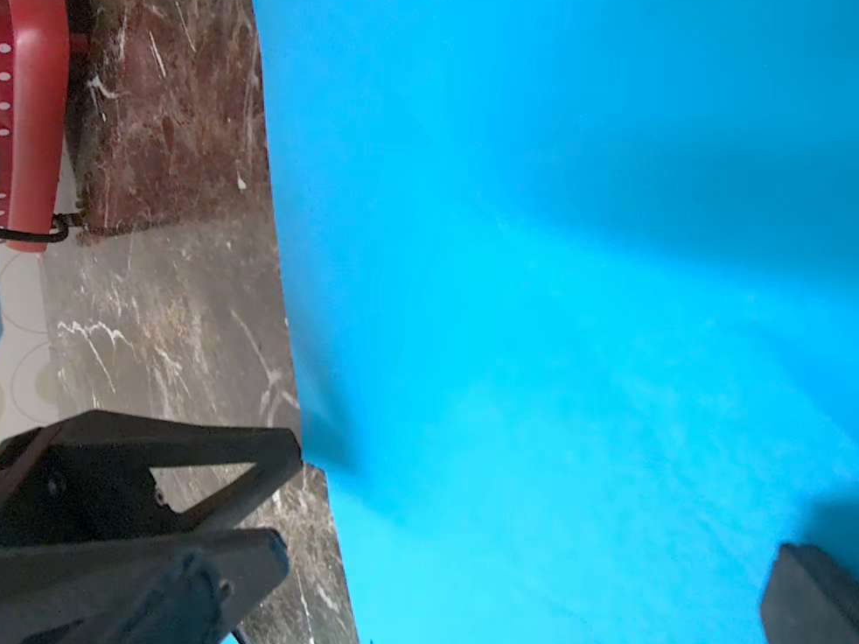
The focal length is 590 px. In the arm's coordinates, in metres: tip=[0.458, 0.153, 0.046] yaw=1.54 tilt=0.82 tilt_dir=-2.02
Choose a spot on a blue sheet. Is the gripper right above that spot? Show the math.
Blue sheet: at (627, 353)
Spot straight below the gripper: (612, 492)
Error right in the image ≈ 0.003 m
Error up in the image ≈ 0.028 m
Image right, in the arm's axes = (cos(yaw), sin(yaw)) = (cos(1.54), sin(1.54)) = (0.031, 1.000)
Image up, in the arm's axes = (-sin(yaw), cos(yaw)) = (-1.000, 0.031)
Move = error right · image right + error up · image up = 0.003 · (0.031, 1.000) + 0.028 · (-1.000, 0.031) = (-0.028, 0.004) m
New position = tip + move = (0.458, 0.153) + (-0.028, 0.004) = (0.430, 0.157) m
Distance to move = √((-0.028)² + 0.004²) = 0.028 m
Lined up (within 0.02 m)? 0.028 ≥ 0.02, so no
